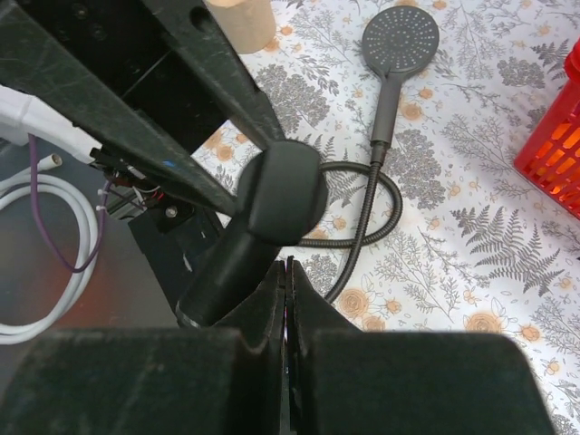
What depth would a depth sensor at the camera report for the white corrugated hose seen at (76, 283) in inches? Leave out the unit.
22.1
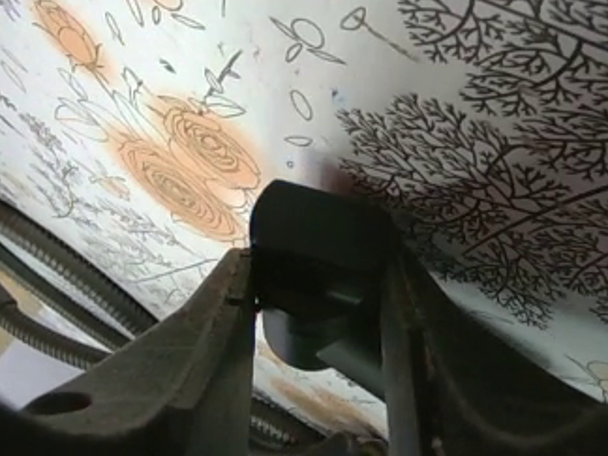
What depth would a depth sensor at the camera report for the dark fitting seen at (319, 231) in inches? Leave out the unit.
5.3
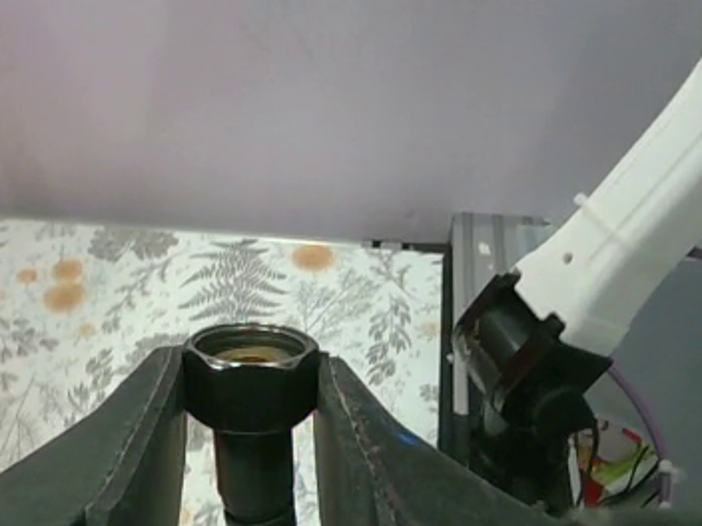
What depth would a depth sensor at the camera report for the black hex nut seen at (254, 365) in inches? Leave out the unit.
5.2
